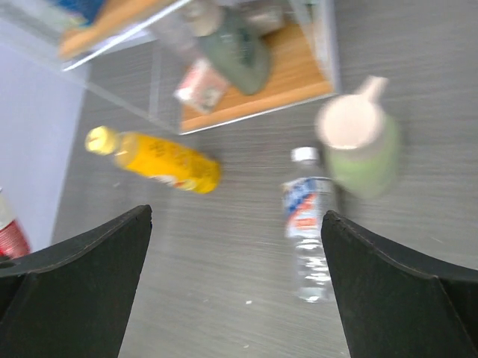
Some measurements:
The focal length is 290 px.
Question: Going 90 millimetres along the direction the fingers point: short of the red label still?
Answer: No

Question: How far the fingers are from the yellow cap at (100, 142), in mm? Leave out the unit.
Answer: 255

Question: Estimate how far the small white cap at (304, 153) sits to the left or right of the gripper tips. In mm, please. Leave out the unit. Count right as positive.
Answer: 88

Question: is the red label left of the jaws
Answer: Yes

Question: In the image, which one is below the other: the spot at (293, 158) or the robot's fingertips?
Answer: The robot's fingertips

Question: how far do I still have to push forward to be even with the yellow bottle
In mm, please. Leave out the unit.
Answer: 194

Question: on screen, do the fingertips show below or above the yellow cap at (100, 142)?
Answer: Below

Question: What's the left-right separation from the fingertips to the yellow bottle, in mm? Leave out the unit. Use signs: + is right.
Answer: -100

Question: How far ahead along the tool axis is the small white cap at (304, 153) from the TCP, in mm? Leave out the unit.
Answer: 196

